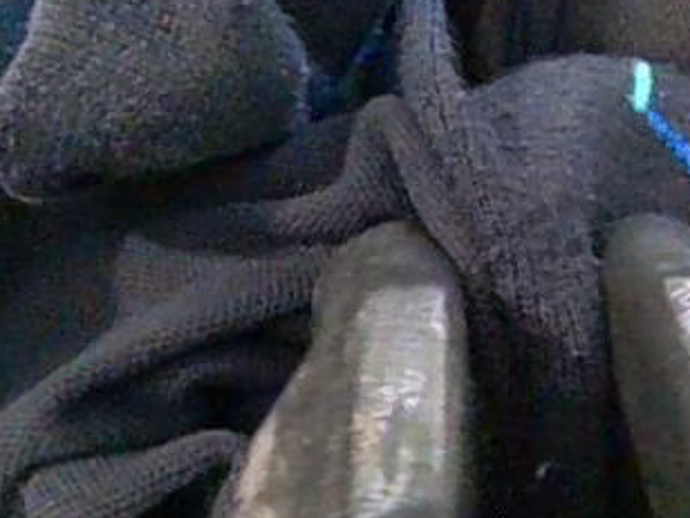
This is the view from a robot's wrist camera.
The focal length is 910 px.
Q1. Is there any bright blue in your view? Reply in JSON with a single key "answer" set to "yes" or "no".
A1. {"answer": "yes"}

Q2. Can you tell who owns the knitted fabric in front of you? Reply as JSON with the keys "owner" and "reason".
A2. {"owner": null, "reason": "The photo doesn't show who the fabric belongs to, so I can't tell."}

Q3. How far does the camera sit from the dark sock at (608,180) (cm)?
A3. ~10.1 cm

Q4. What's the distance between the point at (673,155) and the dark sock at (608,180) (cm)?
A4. ~1.7 cm

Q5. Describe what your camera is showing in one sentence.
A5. Two shiny, greyish gripper fingers reach in from the bottom and right over a crumpled pile of dark grey knitted fabric, with a bit of bright blue and turquoise at the upper right.

